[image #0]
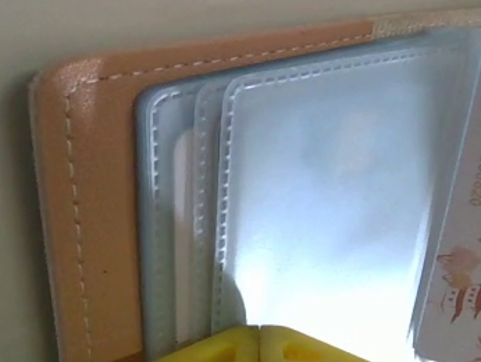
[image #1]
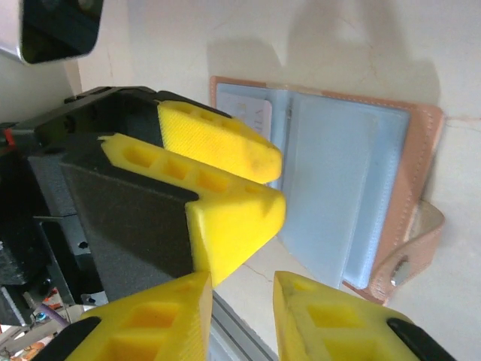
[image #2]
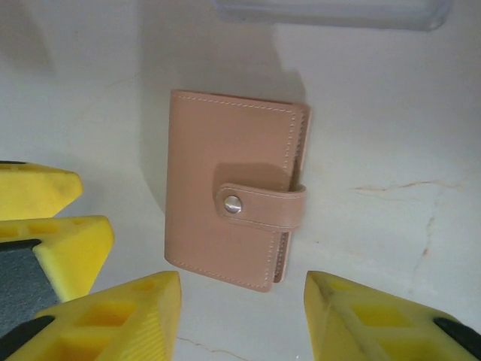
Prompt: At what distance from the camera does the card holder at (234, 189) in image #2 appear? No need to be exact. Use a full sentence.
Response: The camera sees the card holder at (234, 189) in image #2 at a depth of 150 millimeters.

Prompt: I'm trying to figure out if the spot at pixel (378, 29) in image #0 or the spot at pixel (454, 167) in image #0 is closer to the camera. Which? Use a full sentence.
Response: Weighing the spot at pixel (378, 29) in image #0 against the spot at pixel (454, 167) in image #0 for camera distance, the nearer is the spot at pixel (378, 29) in image #0.

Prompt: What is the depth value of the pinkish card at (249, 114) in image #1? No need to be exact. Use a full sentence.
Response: The camera is separated from the pinkish card at (249, 114) in image #1 by 197 millimeters.

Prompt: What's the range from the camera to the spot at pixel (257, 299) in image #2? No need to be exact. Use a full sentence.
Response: The depth of the spot at pixel (257, 299) in image #2 is 188 millimeters.

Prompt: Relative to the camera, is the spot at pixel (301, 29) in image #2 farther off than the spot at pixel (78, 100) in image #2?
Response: nope

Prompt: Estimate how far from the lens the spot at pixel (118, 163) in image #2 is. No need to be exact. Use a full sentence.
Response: From where the picture was taken, the spot at pixel (118, 163) in image #2 is about 211 millimeters away.

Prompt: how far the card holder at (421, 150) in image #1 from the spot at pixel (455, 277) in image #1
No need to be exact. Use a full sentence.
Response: The card holder at (421, 150) in image #1 and the spot at pixel (455, 277) in image #1 sit about 58 millimeters from each other.

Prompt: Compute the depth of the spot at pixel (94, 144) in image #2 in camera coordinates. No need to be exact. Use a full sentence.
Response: The camera sees the spot at pixel (94, 144) in image #2 at a depth of 217 millimeters.

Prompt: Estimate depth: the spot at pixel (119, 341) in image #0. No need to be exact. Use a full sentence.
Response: Along the camera's viewing axis, the spot at pixel (119, 341) in image #0 is 83 millimeters out.

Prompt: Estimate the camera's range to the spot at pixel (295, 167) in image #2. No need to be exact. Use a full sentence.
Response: The camera's distance to the spot at pixel (295, 167) in image #2 comes out to 150 millimeters.

